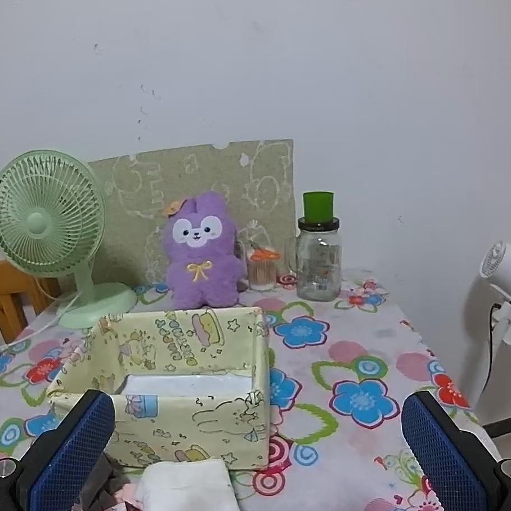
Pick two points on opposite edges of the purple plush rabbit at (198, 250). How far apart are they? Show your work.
Physical size ~ 12.8 cm
Endpoints: (166, 253), (235, 248)
Size in pixels = sqrt((235 - 166)**2 + (253 - 248)**2) = 69 px
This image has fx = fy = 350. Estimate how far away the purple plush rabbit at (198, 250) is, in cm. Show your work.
Depth = focal length * physical size / size in pixels = 350 * 12.8 / 69 = 64.9 cm
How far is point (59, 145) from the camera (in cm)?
61.1
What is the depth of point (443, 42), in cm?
52.2
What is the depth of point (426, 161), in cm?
63.9
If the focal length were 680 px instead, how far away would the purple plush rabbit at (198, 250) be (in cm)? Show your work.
Depth = focal length * physical size / size in pixels = 680 * 12.8 / 69 = 126.1 cm
